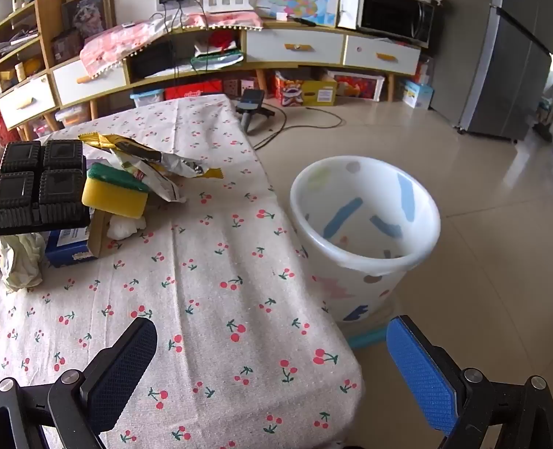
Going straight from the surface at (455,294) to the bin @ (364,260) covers 533 mm.
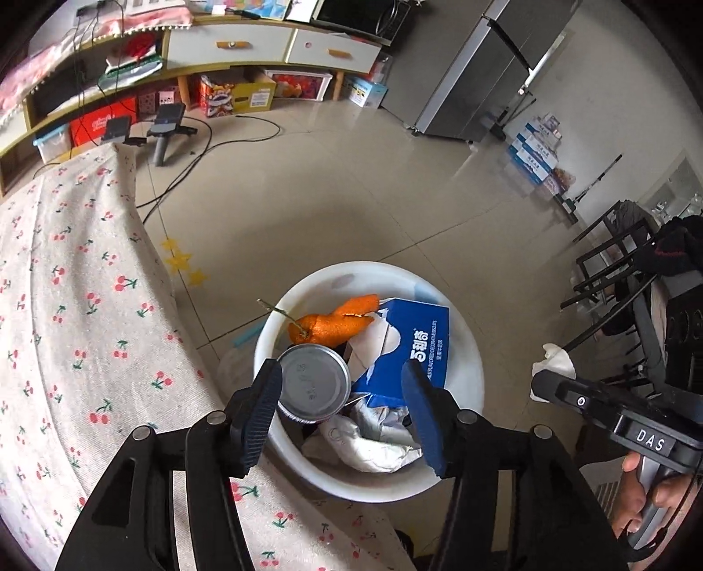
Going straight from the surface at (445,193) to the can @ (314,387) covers 1094 mm.
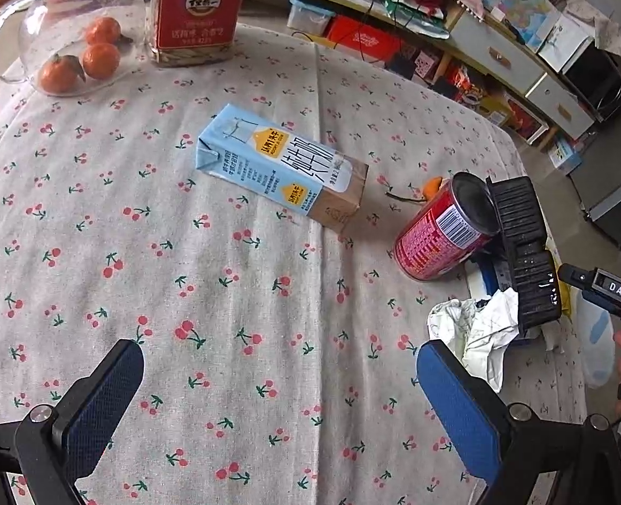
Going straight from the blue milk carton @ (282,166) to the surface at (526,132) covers 1694 mm.
